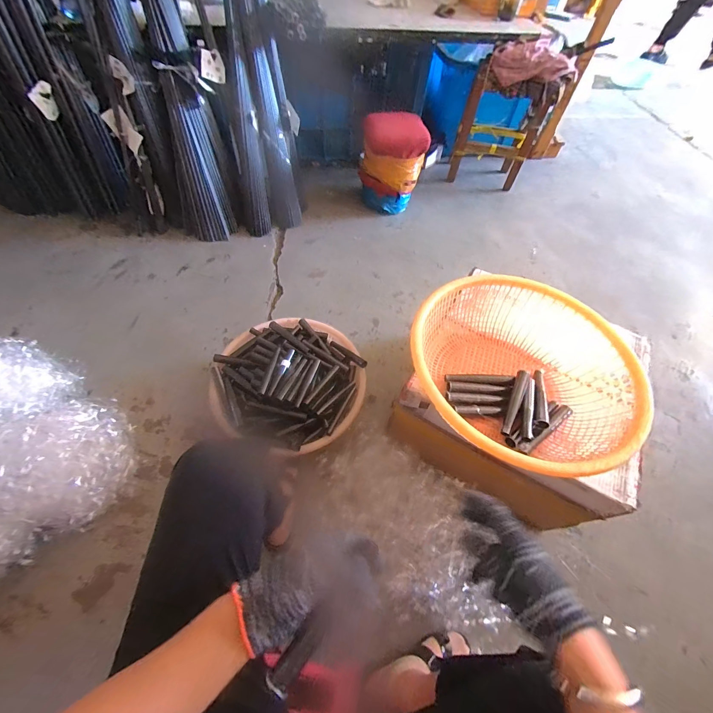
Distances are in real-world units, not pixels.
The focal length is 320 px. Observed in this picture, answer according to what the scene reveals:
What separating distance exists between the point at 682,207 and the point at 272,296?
6.403ft

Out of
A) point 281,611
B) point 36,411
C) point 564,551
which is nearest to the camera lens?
point 281,611

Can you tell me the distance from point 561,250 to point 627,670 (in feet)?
4.495

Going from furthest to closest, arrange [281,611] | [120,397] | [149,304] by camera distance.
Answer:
[149,304] > [120,397] > [281,611]

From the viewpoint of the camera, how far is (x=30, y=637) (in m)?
0.650

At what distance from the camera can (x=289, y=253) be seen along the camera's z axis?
4.229 feet

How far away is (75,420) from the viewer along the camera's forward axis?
66.5cm

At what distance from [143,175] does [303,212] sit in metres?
0.622

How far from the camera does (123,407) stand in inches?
34.55

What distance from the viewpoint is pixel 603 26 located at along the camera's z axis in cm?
135.1

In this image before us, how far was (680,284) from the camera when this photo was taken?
1.280m

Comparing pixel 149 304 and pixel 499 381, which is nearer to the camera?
pixel 499 381

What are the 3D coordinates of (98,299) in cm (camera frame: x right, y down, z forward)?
(-90.5, -19.9, 108.8)

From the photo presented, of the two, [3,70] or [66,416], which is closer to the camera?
[66,416]

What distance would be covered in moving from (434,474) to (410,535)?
6.27 inches

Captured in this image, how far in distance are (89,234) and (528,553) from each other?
1.722m

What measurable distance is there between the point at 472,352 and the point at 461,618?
1.865 ft

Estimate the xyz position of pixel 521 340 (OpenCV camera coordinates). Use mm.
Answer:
(382, -37, 740)

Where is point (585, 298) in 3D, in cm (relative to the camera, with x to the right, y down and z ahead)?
(88.3, -22.4, 123.6)

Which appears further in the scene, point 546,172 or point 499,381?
point 546,172

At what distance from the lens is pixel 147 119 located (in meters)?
1.088

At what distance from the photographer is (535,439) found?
60.0 centimetres

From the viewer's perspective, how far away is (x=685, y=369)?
1.079 meters
